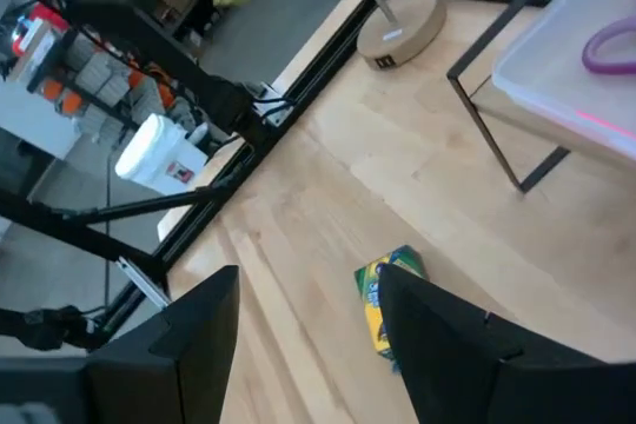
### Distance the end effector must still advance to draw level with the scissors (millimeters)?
Around 149 mm

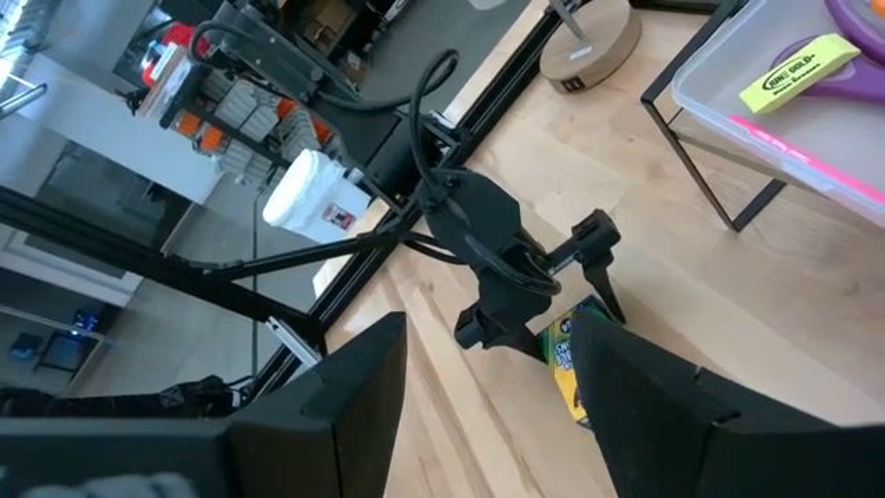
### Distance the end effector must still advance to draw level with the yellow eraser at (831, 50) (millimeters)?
Around 154 mm

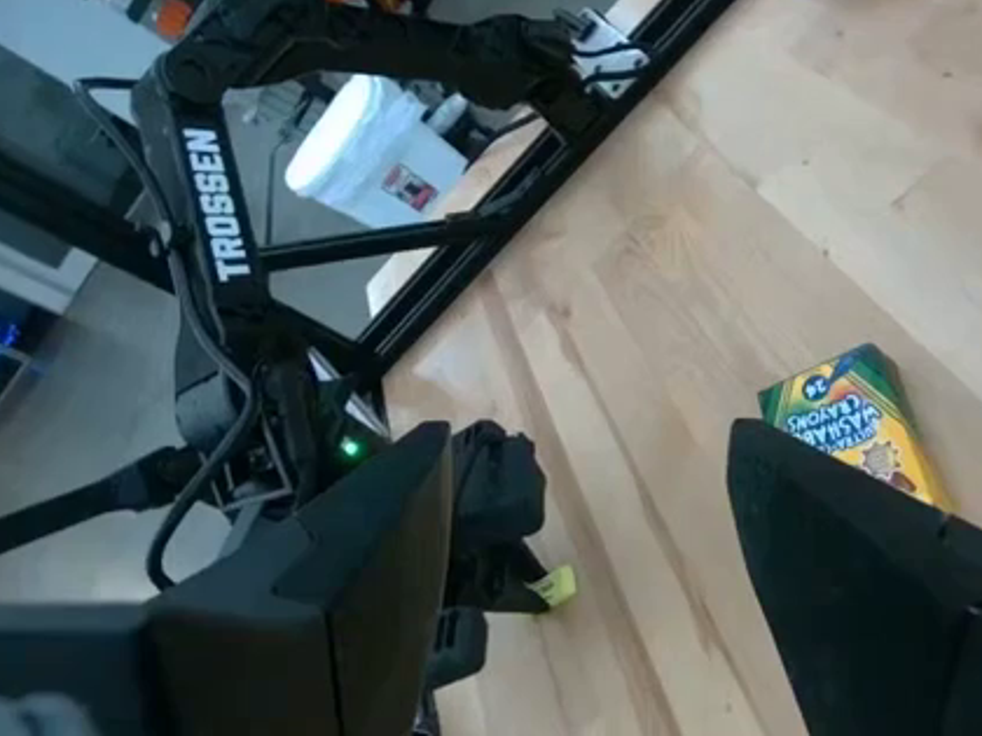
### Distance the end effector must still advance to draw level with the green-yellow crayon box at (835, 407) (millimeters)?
Around 267 mm

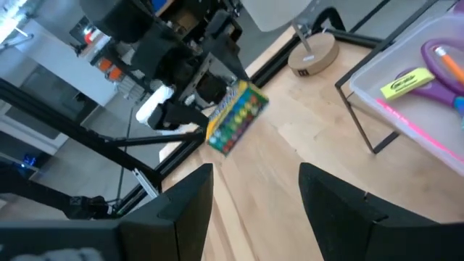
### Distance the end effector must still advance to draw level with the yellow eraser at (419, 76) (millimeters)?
Around 172 mm

